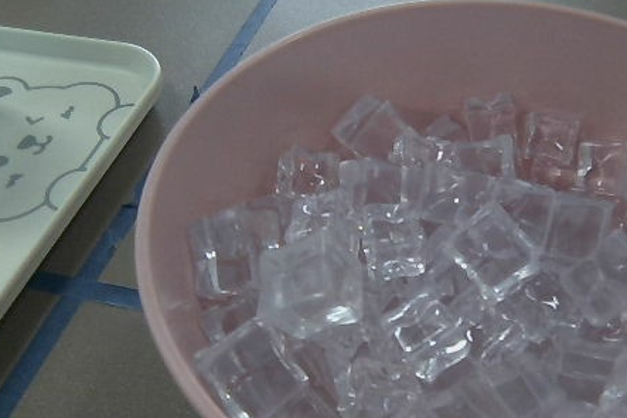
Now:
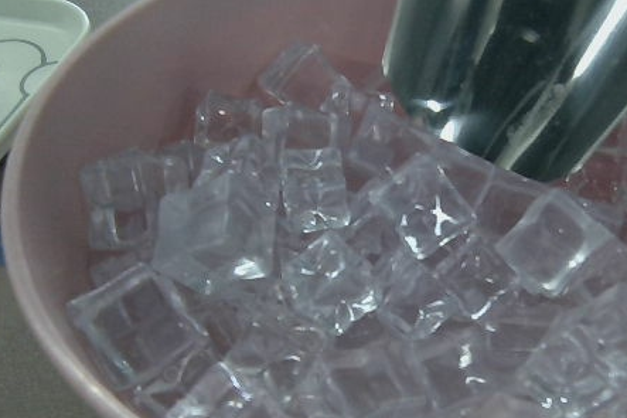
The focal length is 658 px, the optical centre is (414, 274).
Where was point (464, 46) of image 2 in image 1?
moved
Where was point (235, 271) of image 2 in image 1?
[328, 317]
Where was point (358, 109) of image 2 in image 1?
[426, 159]
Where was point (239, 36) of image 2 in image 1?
[316, 92]
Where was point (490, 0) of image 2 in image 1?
moved
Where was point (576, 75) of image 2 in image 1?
moved
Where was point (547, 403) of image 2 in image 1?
out of view
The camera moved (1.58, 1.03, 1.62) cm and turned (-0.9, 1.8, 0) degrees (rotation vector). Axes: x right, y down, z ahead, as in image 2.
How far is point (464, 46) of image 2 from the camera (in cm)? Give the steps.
Same point in image 1: it moved, so can't triangulate
Depth by eye ≈ 20.6 cm
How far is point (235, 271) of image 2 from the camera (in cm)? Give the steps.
Same point in image 1: (328, 317)
Lens distortion: small
Without the rotation = (328, 317) rotated by (0.9, -1.8, 0) degrees = (307, 307)
Parallax in x = 307 - 235 = 72 px
Pixels from centre = 307 - 414 = -107 px
Depth = (focal length × move right - pixels from centre × move ahead) / parallax = (658 × 1.58 - (-107) × 1.62) / 72 = (1039.64 - (-173.34)) / 72 = 1212.98 / 72 = 16.8 cm
